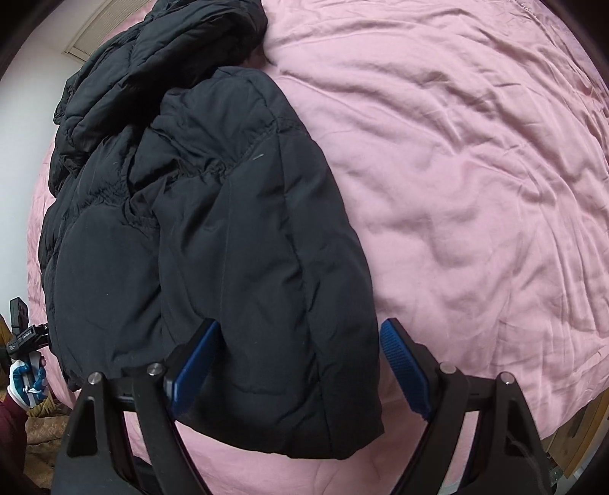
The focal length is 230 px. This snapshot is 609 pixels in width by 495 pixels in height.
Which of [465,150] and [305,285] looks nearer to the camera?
[305,285]

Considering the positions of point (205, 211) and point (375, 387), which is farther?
point (205, 211)

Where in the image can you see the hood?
(183, 42)

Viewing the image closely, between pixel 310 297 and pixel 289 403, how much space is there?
0.165 feet

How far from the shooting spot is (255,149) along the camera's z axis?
0.386ft

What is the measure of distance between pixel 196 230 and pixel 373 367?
0.383 ft

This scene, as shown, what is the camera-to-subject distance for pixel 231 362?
0.099 metres

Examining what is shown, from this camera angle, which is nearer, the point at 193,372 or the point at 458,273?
the point at 193,372

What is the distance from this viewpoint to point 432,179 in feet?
0.453

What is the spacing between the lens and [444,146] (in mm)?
136

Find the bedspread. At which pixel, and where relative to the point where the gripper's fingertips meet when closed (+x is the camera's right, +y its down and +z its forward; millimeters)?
[457,152], offset (116, -114, 4)

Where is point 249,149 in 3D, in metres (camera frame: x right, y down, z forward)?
(-0.031, -0.064, 0.127)

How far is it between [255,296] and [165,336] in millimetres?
76

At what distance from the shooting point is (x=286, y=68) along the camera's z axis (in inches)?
7.20

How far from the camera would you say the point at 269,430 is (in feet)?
0.291

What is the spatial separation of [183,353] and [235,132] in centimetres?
13.7

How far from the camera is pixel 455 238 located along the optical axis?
13.4 centimetres

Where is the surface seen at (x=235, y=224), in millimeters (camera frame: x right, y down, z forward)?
(-32, -16, 109)

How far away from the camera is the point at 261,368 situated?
94mm
